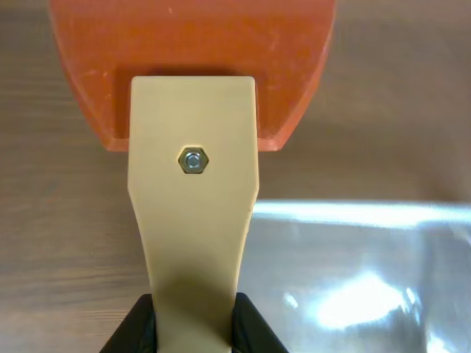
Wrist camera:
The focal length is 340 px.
Along the approach direction, how far must the gripper still advance to reach the wooden handle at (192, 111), in millimeters? No need to be exact.
Answer:
7mm more.
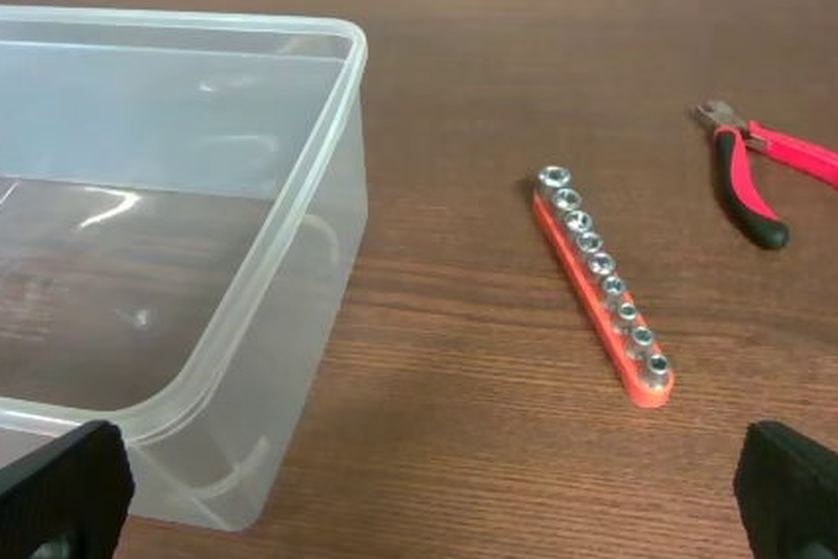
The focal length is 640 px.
Along the approach direction, how far must the gripper still advance to reach the container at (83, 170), in millimeters? No need to be exact.
Answer:
261mm more.
